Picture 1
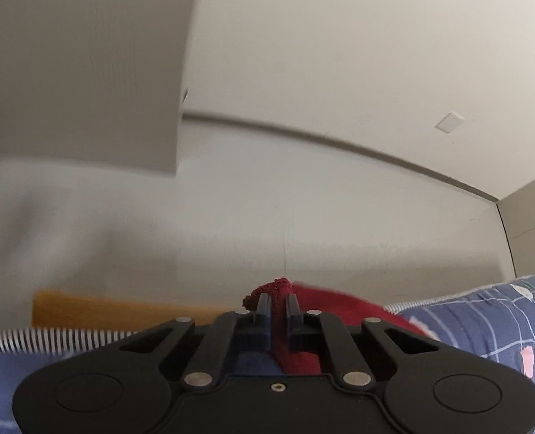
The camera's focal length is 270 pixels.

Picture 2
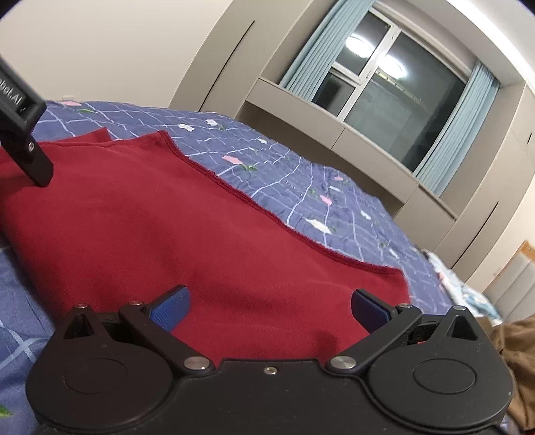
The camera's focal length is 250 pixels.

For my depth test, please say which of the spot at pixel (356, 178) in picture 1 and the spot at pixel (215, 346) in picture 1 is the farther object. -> the spot at pixel (356, 178) in picture 1
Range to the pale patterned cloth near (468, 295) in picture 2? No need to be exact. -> 84 centimeters
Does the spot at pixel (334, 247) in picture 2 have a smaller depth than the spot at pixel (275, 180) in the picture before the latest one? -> yes
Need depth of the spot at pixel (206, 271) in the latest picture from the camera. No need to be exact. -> 16 centimeters
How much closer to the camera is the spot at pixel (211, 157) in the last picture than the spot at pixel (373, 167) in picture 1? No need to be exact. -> 56 centimeters
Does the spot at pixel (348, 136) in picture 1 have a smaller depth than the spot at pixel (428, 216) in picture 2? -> yes
